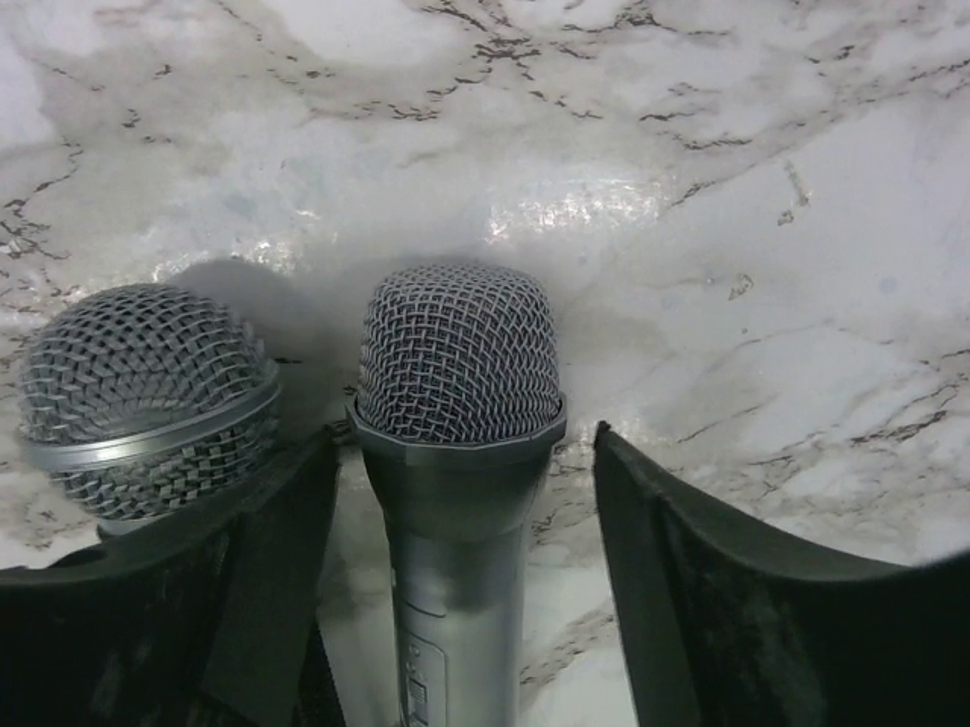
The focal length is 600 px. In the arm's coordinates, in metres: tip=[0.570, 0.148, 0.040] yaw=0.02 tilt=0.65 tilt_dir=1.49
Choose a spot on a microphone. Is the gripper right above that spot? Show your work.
Microphone: pixel (456, 380)
Where the gripper would land: (464, 445)
Gap right in the picture ~ -0.002 m
Gap up in the picture ~ 0.022 m
Picture right, in the arm's axes = (cos(yaw), sin(yaw)) = (cos(0.02), sin(0.02)) = (1.000, 0.020)
Picture up, in the arm's axes = (-sin(yaw), cos(yaw)) = (-0.020, 1.000)
Move = gap right * picture right + gap up * picture up = -0.002 * (1.000, 0.020) + 0.022 * (-0.020, 1.000) = (-0.002, 0.022) m
Target = tip + move = (0.570, 0.148) + (-0.002, 0.022) = (0.568, 0.170) m
Length of the move = sqrt((-0.002)**2 + 0.022**2) = 0.022 m
Lined up (within 0.02 m)? 0.022 >= 0.02, so no
